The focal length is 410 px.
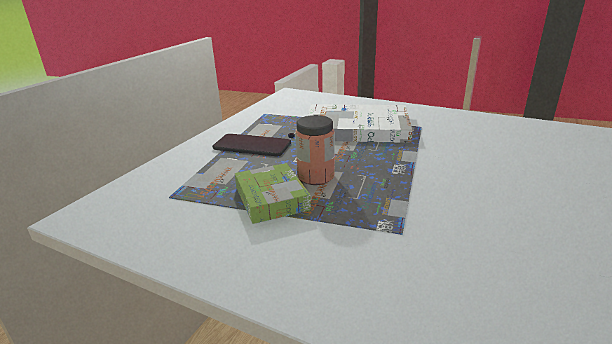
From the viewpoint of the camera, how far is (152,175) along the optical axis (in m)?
0.779

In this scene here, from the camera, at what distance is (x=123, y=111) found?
1.078 metres

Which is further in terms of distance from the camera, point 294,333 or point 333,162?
point 333,162

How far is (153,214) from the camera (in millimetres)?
662

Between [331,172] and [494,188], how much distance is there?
27.9 centimetres

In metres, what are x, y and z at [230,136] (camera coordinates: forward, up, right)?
(0.904, 0.078, -0.166)

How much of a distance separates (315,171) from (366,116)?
288 millimetres

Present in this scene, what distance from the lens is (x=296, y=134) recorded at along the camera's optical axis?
696mm

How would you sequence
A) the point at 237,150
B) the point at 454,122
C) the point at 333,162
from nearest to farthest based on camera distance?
1. the point at 333,162
2. the point at 237,150
3. the point at 454,122

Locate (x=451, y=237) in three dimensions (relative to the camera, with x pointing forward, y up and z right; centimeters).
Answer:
(58.2, -9.4, 20.8)

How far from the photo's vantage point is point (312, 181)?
0.711 metres

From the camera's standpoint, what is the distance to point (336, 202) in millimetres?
669

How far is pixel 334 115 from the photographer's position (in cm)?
94.1

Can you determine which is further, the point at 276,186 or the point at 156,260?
the point at 276,186

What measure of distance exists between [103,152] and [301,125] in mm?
631

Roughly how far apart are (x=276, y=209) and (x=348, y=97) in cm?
61.9

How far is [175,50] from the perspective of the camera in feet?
3.923

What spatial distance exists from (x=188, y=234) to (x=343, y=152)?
0.362 metres

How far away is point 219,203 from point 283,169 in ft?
0.406

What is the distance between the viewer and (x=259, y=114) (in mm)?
1056

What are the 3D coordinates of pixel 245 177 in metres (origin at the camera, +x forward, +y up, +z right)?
(0.691, -0.009, -0.103)

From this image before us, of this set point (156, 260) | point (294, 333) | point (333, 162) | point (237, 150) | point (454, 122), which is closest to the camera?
point (294, 333)
